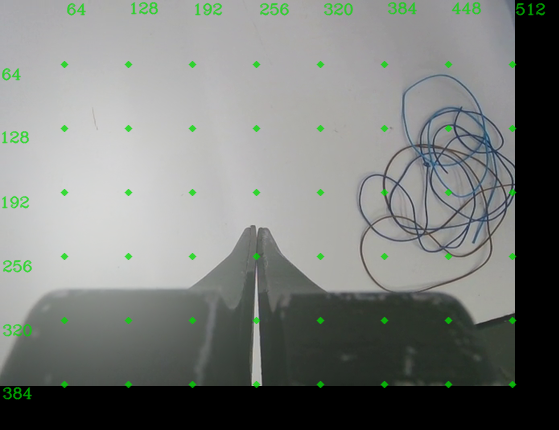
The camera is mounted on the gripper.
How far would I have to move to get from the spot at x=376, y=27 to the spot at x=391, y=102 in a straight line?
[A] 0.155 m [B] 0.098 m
[B] 0.098 m
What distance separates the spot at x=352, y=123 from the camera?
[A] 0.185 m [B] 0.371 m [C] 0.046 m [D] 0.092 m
[B] 0.371 m
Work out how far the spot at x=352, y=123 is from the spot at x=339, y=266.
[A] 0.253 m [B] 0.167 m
[B] 0.167 m
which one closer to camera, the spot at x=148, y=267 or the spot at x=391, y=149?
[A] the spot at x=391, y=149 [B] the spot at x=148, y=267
[B] the spot at x=148, y=267
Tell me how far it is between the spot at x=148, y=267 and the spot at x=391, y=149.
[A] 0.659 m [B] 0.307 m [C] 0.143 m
[B] 0.307 m
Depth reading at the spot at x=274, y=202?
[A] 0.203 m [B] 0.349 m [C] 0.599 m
[B] 0.349 m
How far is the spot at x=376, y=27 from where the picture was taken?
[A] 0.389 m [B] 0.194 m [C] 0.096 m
[A] 0.389 m
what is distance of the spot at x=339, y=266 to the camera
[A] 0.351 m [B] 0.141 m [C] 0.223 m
[A] 0.351 m
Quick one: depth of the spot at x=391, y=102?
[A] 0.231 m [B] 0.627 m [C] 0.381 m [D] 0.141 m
[C] 0.381 m
